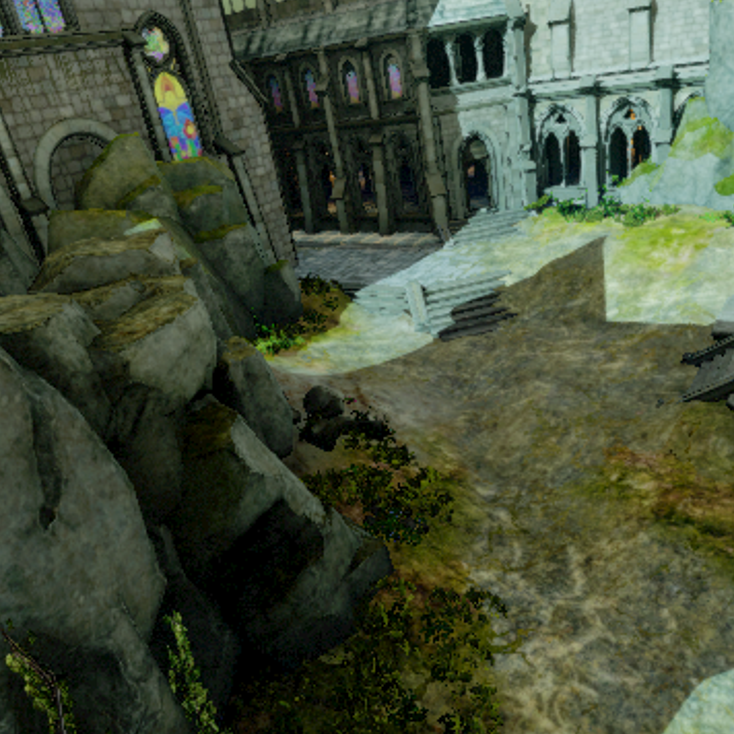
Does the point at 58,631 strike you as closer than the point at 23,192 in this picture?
Yes

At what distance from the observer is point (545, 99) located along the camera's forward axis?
30.3 metres

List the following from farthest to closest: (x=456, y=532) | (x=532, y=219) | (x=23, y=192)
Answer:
(x=532, y=219)
(x=23, y=192)
(x=456, y=532)

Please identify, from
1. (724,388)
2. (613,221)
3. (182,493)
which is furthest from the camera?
(613,221)

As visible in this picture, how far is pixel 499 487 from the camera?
16694mm

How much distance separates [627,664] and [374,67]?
27.9 m

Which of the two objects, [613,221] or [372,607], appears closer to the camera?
[372,607]

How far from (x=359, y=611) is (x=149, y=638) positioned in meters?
4.36

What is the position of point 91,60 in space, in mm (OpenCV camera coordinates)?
(-9400, -10530, 23264)

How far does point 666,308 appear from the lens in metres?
21.5

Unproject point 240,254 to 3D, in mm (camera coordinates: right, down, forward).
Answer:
(-4463, -4007, 23848)

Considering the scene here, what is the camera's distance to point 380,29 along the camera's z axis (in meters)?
30.0

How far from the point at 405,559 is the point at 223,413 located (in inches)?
202

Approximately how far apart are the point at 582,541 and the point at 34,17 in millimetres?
26883

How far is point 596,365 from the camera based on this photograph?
20025 millimetres

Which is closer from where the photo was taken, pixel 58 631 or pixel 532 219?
pixel 58 631

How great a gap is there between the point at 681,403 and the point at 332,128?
23.3 meters

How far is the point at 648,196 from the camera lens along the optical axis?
94.2 ft

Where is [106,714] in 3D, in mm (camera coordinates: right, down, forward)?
(-3220, 4326, 8402)

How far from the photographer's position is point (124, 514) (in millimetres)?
8972

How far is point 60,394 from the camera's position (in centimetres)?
849

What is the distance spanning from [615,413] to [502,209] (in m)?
17.9

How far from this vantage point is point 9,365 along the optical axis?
7.75 meters
